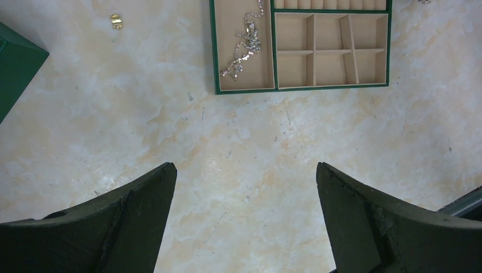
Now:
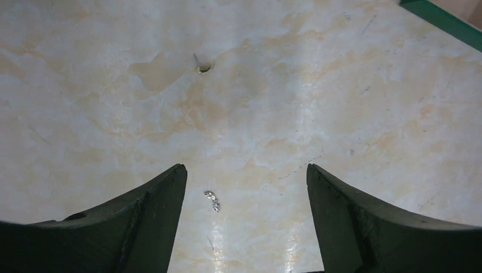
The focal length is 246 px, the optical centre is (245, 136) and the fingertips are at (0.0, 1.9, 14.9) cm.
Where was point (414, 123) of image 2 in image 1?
[283, 156]
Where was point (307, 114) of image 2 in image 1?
[197, 190]
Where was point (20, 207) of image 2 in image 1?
out of view
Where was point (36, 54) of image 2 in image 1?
out of view
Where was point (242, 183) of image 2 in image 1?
[178, 258]
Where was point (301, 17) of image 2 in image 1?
[154, 135]
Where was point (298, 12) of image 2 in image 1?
[149, 133]
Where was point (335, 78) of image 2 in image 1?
[201, 158]
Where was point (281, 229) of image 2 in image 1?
out of view
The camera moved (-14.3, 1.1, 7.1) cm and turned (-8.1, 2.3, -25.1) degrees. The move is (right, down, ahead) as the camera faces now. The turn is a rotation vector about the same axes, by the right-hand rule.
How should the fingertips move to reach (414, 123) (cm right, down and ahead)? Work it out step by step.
Same point in image 1: (283, 156)
Lens distortion: small
Corrected for the turn = (283, 156) rotated by (8.1, -2.3, 25.1) degrees = (269, 134)
Disparity in x = 269 - 414 = -145 px
Pixels from centre = 269 - 245 = 24 px
Depth = (focal length * move right - pixels from centre * move ahead) / disparity = (246 * (-14.3) - 24 * 7.1) / (-145) = (-3517.8 - 170.4) / (-145) = -3688.2 / (-145) = 25.4 cm
Right of the camera: about 17.7 cm
Down from the camera: about -1.3 cm
Offset = (right, down, depth) - fingertips = (17.7, -1.3, 25.4) - (0.0, 1.9, 14.9) = (17.7, -3.2, 10.5) cm
If I closed now, would that point be between the fingertips? no
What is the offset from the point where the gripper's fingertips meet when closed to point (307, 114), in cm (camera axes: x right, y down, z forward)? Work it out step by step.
Same point in image 1: (197, 190)
Lens distortion: small
Corrected for the turn = (197, 190) rotated by (8.1, -2.3, 25.1) degrees = (177, 129)
Disparity in x = 177 - 307 = -130 px
Pixels from centre = 177 - 245 = -68 px
Depth = (focal length * move right - pixels from centre * move ahead) / disparity = (246 * (-14.3) - (-68) * 7.1) / (-130) = (-3517.8 - (-482.8)) / (-130) = -3035 / (-130) = 23.3 cm
Right of the camera = (x - centre x) * depth / focal length = (307 - 245) * 23.3 / 246 = 5.9 cm
Down from the camera = (y - centre y) * depth / focal length = (114 - 136) * 23.3 / 246 = -2.1 cm
Offset = (right, down, depth) - fingertips = (5.9, -2.1, 23.3) - (0.0, 1.9, 14.9) = (5.9, -4.0, 8.4) cm
If I closed now, would that point be between the fingertips? no
